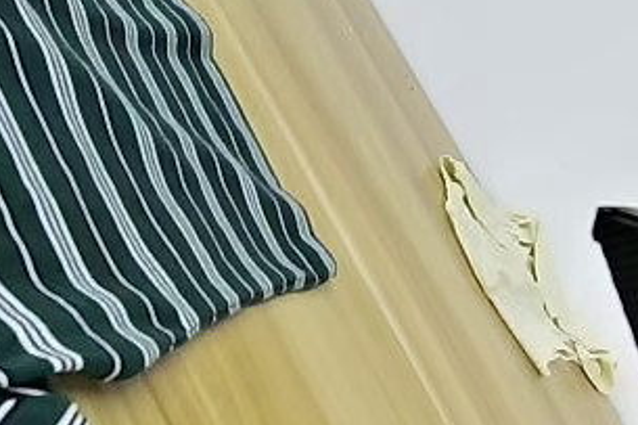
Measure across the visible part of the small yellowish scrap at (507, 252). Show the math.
Real size ≈ 23.2 cm
Endpoints: (454, 157), (569, 363)
Apparent size = √((569 − 454)² + (363 − 157)²) = 236 px
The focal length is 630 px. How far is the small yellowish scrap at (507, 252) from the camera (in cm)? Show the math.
Depth = focal length × real size / apparent size = 630 × 23.2 / 236 = 61.9 cm
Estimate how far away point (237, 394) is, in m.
0.259
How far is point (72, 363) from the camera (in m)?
0.187
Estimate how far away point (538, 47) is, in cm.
69.2
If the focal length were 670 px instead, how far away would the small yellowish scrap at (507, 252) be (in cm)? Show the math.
Depth = focal length × real size / apparent size = 670 × 23.2 / 236 = 65.9 cm
